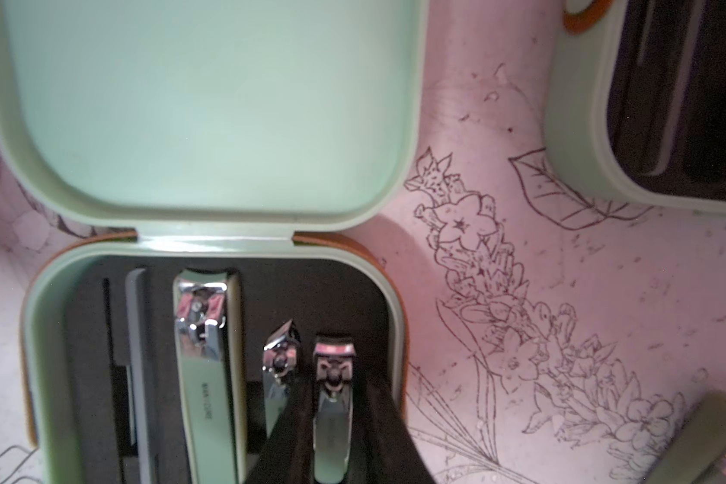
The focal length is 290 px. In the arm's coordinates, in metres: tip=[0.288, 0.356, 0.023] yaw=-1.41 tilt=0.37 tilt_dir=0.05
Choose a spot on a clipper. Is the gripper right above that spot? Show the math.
Clipper: pixel (334, 364)
Spot straight below the gripper: (339, 366)
Error right in the picture ≈ -0.002 m
Error up in the picture ≈ 0.012 m
Picture right, in the arm's axes = (cos(yaw), sin(yaw)) = (cos(-1.41), sin(-1.41)) = (0.160, -0.987)
Picture up, in the arm's axes = (-sin(yaw), cos(yaw)) = (0.987, 0.160)
Move = error right * picture right + error up * picture up = -0.002 * (0.160, -0.987) + 0.012 * (0.987, 0.160) = (0.012, 0.004) m
Goal = tip + move = (0.288, 0.356) + (0.012, 0.004) = (0.300, 0.360) m
Length of the move = sqrt(0.012^2 + 0.004^2) = 0.013 m
Lined up (within 0.02 m)? 0.013 < 0.02, so yes
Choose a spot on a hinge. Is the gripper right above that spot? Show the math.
Hinge: pixel (218, 238)
Spot straight below the gripper: (339, 366)
Error right in the picture ≈ -0.035 m
Error up in the picture ≈ 0.047 m
Picture right, in the arm's axes = (cos(yaw), sin(yaw)) = (cos(-1.41), sin(-1.41)) = (0.160, -0.987)
Picture up, in the arm's axes = (-sin(yaw), cos(yaw)) = (0.987, 0.160)
Move = error right * picture right + error up * picture up = -0.035 * (0.160, -0.987) + 0.047 * (0.987, 0.160) = (0.041, 0.042) m
Goal = tip + move = (0.288, 0.356) + (0.041, 0.042) = (0.329, 0.398) m
Length of the move = sqrt(0.041^2 + 0.042^2) = 0.059 m
Lined up (within 0.02 m)? 0.059 >= 0.02, so no
